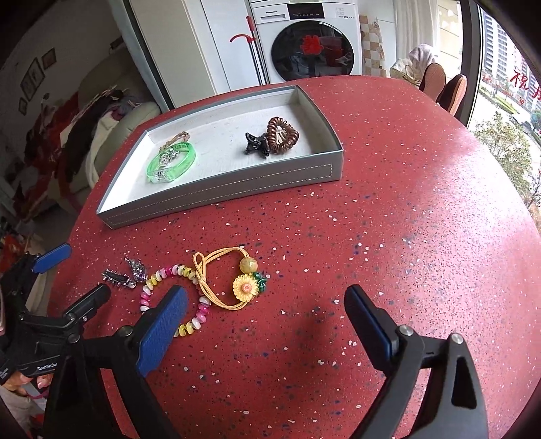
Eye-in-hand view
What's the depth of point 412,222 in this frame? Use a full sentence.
The photo places point 412,222 at a depth of 0.150 m.
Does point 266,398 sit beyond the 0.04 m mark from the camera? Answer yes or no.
Yes
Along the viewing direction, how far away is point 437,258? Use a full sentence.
The photo places point 437,258 at a depth of 0.127 m.
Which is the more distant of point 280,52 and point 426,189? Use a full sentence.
Comparing point 280,52 with point 426,189, the object at greater depth is point 280,52.
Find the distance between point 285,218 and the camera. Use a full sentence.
The camera's distance to point 285,218 comes out to 0.179 m.
